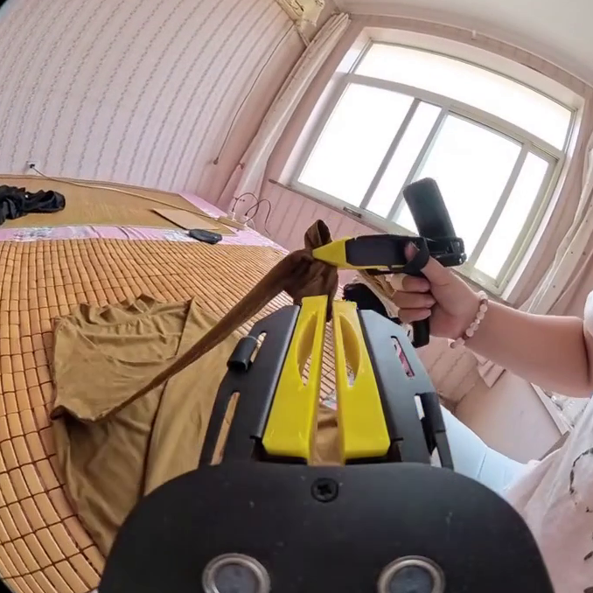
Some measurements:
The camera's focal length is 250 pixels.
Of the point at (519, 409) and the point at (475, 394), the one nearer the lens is the point at (519, 409).
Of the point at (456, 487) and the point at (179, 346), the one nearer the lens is the point at (456, 487).
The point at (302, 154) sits 2.22 meters from the camera.
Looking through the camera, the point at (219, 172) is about 2.16 meters away.
